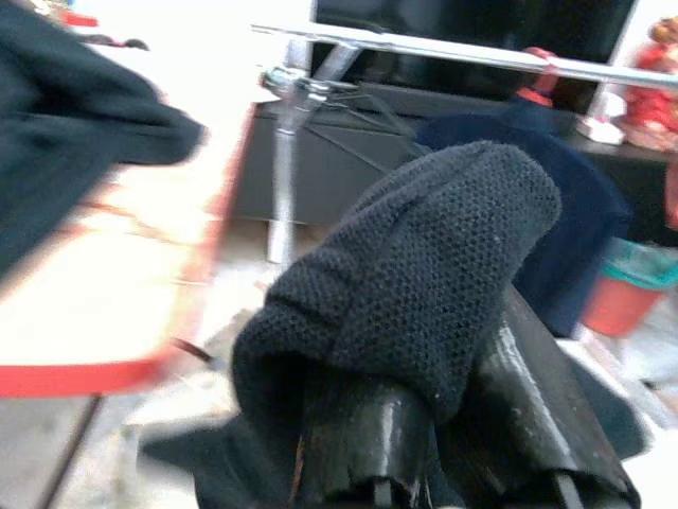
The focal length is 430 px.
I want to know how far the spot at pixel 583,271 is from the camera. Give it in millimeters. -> 557 millimeters from the camera.
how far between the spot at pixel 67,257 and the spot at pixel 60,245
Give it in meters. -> Approximately 0.01 meters.
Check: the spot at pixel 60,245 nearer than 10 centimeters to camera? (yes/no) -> No.
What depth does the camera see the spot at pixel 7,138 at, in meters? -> About 0.25 meters.
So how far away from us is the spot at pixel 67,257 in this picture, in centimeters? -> That's 22 centimeters.
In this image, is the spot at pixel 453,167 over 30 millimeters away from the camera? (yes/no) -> Yes.
